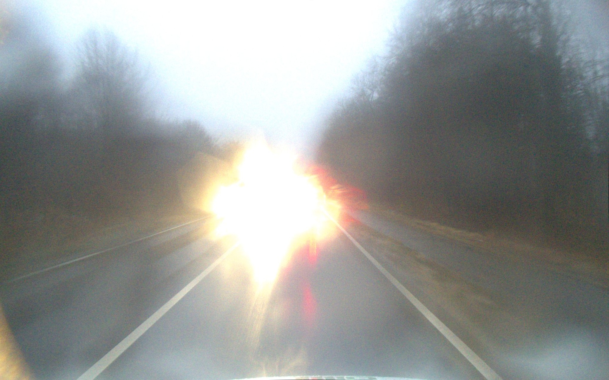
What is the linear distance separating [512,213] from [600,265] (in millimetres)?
18021

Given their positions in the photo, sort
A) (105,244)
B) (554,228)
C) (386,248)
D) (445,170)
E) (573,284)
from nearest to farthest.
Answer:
(573,284), (386,248), (105,244), (554,228), (445,170)

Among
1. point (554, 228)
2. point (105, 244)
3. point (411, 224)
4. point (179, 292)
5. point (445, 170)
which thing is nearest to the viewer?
point (179, 292)

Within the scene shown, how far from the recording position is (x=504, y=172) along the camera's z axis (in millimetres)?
24127

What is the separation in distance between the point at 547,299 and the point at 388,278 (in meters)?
2.59

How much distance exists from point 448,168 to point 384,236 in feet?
62.8

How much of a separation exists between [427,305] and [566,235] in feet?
48.2

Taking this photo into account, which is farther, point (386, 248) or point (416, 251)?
point (386, 248)

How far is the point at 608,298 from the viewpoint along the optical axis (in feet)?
24.4

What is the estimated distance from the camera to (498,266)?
34.8 ft

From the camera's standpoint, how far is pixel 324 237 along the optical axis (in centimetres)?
2146

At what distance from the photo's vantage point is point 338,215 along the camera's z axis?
21320 mm

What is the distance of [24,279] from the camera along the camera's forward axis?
9.30 m

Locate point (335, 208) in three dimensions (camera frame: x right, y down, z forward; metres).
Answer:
(1.09, 0.86, 21.49)

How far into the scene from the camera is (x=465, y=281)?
8.84m

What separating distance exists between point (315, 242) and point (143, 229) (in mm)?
6898

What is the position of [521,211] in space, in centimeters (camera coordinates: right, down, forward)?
(940, 104, 2274)

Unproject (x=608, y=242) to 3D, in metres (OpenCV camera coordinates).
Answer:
(9.23, 1.64, 15.83)

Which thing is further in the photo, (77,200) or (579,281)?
(77,200)

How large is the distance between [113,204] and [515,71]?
906 inches

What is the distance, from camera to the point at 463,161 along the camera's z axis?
30.4 m

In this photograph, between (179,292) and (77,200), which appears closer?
(179,292)

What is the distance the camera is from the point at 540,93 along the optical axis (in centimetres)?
2300
